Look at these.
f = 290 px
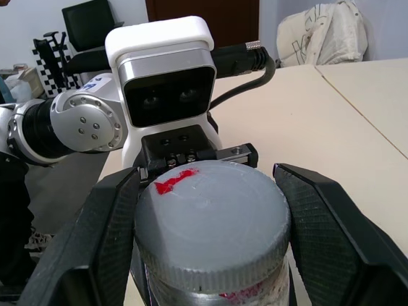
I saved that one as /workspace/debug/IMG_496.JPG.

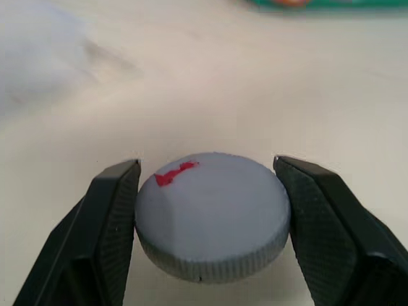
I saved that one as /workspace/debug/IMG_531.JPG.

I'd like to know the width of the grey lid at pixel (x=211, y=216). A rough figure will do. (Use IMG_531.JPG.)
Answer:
43 mm
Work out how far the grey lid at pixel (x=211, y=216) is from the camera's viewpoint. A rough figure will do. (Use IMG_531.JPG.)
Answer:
77 mm
